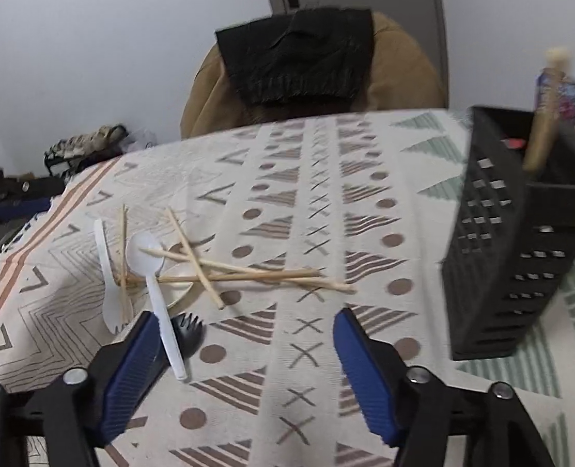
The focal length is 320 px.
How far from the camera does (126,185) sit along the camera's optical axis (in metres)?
0.409

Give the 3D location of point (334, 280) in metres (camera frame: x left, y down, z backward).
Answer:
(-0.034, 0.033, -0.224)

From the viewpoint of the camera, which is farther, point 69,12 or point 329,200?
point 69,12

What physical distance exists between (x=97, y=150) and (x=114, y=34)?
2.298 ft

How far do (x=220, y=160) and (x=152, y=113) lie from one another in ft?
5.124

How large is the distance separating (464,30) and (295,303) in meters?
1.545

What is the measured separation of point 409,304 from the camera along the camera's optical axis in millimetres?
196

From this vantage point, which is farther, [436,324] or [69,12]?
[69,12]

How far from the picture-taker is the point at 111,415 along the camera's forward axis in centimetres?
6.1

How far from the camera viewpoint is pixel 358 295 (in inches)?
8.26

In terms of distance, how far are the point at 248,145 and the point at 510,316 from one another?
14.75 inches

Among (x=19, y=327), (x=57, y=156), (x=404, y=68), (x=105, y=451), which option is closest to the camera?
(x=105, y=451)

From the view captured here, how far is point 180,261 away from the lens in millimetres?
263

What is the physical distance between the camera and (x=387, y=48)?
1.577 feet

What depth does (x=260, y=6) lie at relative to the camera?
1.271 meters

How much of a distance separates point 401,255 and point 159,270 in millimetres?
199

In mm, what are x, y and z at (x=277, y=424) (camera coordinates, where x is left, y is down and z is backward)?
(2, 106, -153)

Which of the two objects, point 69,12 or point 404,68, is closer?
point 404,68

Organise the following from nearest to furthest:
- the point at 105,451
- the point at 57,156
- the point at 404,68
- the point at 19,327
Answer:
1. the point at 105,451
2. the point at 19,327
3. the point at 404,68
4. the point at 57,156

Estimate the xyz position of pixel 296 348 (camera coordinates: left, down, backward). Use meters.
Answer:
(-0.007, 0.071, -0.189)

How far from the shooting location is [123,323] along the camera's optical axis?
21.7cm

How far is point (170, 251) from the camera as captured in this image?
27.4cm

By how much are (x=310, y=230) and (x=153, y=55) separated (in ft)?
5.479
